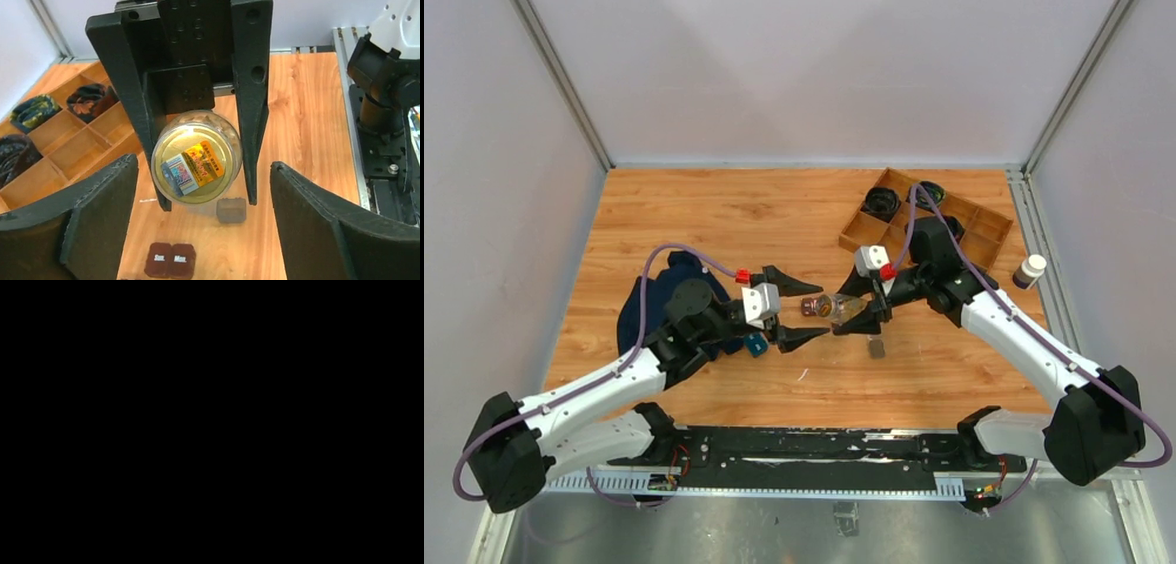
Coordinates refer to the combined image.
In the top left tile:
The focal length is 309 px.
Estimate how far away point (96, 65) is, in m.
0.692
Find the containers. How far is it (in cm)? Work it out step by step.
Pixel: (169, 258)
Edges: (147, 258), (194, 262)
Size in pixels = √((194 − 147)² + (262 − 258)²) = 47 px
True size ≈ 5.9 cm
Distance from the camera = focal length × true size / size in pixels = 309 × 5.9 / 47 = 38.8 cm
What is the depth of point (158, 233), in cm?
42.1
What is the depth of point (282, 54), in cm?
66.9
